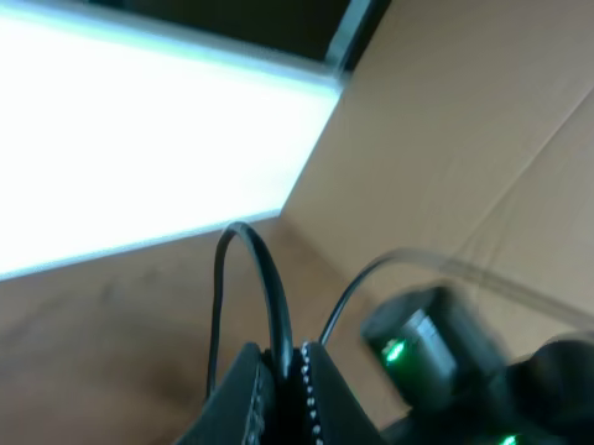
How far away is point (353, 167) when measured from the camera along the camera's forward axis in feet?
3.143

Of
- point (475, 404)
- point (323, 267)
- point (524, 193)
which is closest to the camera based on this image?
point (475, 404)

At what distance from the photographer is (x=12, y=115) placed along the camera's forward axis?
442 millimetres

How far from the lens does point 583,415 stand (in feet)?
0.708

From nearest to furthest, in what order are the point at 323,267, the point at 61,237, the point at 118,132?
the point at 118,132 → the point at 61,237 → the point at 323,267

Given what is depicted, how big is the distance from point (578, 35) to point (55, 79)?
79.4 centimetres

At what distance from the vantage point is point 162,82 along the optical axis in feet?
1.853

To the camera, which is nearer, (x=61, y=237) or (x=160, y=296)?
(x=61, y=237)

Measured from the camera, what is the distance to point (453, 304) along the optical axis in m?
0.256

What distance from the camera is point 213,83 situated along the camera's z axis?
25.03 inches

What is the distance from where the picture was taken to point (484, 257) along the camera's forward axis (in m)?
0.829

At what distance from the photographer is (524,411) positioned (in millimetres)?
241

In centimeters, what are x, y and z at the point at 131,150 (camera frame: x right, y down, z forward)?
(-24.9, -10.9, 59.6)

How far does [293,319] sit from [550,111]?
60.4cm

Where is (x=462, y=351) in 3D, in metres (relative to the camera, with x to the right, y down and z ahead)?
(0.099, 0.078, 0.244)

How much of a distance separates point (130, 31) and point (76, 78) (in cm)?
9.0

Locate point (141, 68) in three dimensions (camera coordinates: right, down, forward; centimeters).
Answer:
(-20.7, -20.5, 52.7)

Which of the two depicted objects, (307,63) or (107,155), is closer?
(107,155)

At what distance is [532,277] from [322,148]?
0.531 metres

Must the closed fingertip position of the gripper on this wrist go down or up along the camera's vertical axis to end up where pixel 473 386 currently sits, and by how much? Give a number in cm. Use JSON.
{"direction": "down", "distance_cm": 6.5}

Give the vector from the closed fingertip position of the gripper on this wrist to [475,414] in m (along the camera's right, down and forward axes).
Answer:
(0.111, 0.082, 0.148)

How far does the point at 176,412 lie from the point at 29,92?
0.440 meters

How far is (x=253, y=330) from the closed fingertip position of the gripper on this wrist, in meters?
0.658

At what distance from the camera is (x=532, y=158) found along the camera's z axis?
0.751m

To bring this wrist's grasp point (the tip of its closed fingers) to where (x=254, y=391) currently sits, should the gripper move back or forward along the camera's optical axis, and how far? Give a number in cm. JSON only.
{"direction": "back", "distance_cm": 2.3}

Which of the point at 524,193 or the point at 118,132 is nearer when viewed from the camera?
the point at 118,132

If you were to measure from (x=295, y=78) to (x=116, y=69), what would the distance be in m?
0.372
